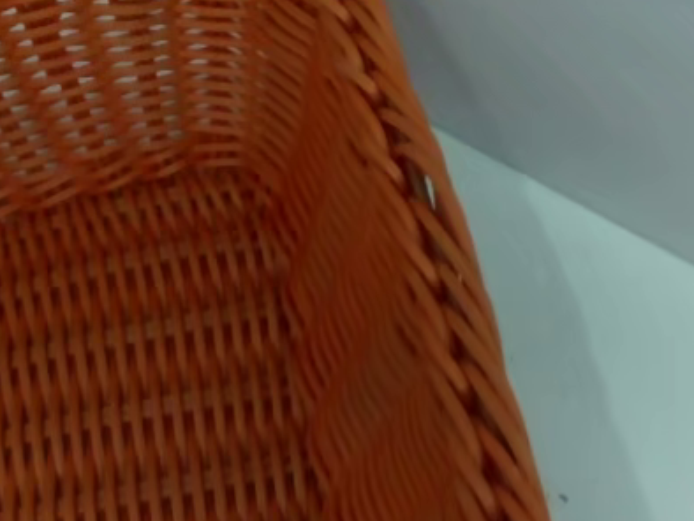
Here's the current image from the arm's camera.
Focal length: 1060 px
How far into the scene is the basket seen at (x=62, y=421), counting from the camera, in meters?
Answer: Approx. 0.295 meters
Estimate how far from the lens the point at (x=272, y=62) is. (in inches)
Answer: Approx. 11.6 inches
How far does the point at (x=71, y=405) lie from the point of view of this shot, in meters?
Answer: Approx. 0.295 meters
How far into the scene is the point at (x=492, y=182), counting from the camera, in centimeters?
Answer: Approx. 33.4 centimeters
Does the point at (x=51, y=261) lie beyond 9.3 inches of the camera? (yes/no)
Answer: Yes
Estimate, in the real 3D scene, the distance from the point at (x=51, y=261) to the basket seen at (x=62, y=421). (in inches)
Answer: Approx. 2.1 inches
